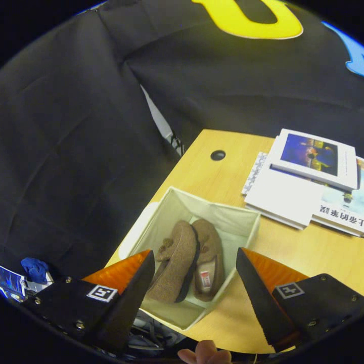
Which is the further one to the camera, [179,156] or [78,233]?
[179,156]

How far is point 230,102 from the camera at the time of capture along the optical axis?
23.00 inches

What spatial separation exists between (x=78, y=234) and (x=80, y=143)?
550 mm

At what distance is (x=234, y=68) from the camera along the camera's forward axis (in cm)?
43.3

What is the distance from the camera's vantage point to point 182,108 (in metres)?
0.784

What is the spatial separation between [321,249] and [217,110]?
2.304 feet

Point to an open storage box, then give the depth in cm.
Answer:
(243, 227), 31.6 cm

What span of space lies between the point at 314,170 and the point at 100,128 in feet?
2.888

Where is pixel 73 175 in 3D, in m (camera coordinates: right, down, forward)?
(-0.531, -0.041, 0.686)

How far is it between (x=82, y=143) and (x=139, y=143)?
0.334m

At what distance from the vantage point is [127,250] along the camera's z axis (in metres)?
0.458

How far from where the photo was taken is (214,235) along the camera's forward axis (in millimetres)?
362

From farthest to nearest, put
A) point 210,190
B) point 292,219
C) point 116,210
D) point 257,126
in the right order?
point 116,210
point 257,126
point 210,190
point 292,219

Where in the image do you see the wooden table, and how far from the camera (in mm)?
(311,252), 273 mm

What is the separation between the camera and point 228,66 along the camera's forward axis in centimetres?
43.6

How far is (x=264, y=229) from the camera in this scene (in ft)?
1.222

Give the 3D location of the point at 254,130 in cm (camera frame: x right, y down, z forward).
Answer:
(30.3, -25.5, 62.8)

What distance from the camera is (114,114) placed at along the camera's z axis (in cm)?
74.9

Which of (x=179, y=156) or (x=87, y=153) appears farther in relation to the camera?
(x=179, y=156)
